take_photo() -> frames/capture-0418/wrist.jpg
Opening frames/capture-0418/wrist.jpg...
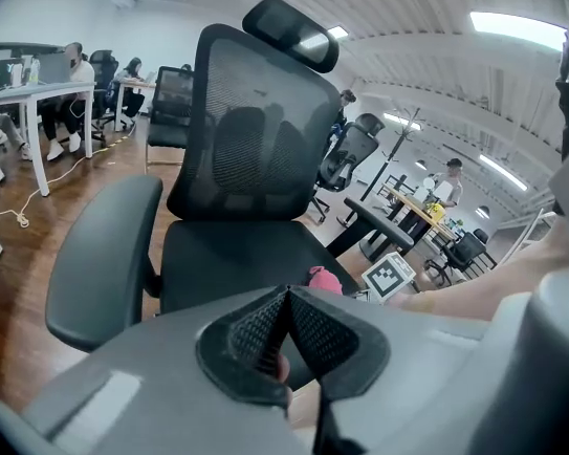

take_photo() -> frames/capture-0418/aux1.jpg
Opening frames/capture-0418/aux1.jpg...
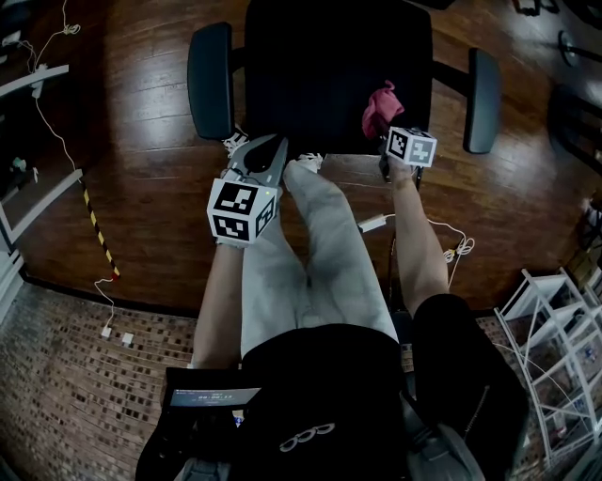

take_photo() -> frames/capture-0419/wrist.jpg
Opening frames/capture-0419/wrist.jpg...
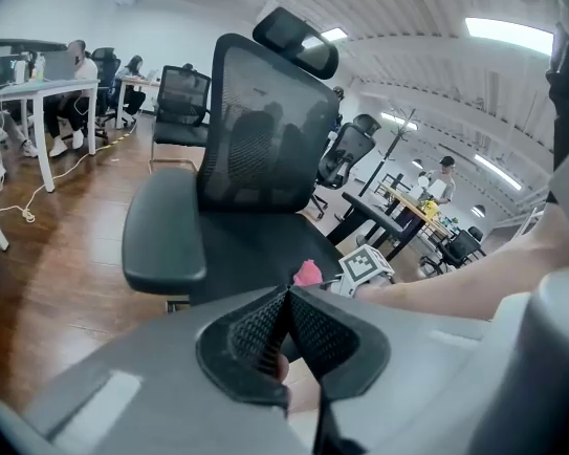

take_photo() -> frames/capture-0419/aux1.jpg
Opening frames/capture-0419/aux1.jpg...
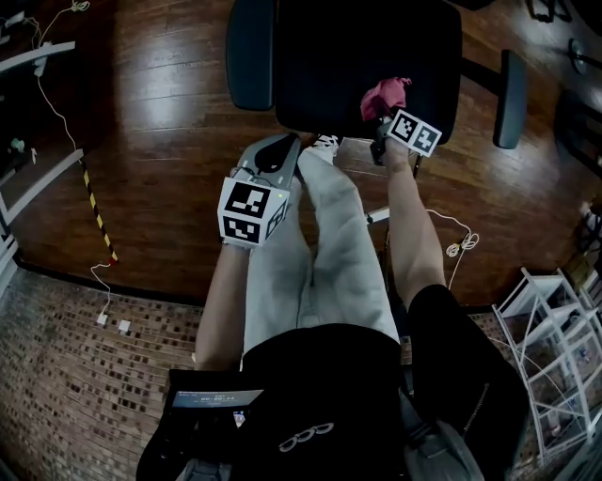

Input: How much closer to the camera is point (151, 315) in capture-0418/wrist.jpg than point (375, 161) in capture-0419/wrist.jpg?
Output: 123.3 inches.
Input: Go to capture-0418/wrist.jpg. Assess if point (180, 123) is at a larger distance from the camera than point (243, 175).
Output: Yes.
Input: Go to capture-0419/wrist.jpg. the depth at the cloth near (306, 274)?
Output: 15.5 inches.
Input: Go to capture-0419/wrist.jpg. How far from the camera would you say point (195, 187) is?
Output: 8.8 inches.
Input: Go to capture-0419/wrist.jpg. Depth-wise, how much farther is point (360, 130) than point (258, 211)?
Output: 25.4 inches.
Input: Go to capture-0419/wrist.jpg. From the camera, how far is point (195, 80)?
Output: 38.1 inches.
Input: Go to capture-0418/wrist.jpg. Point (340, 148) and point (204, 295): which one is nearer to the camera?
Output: Point (204, 295).
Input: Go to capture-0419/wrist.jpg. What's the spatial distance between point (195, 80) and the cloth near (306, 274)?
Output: 69.8 inches.
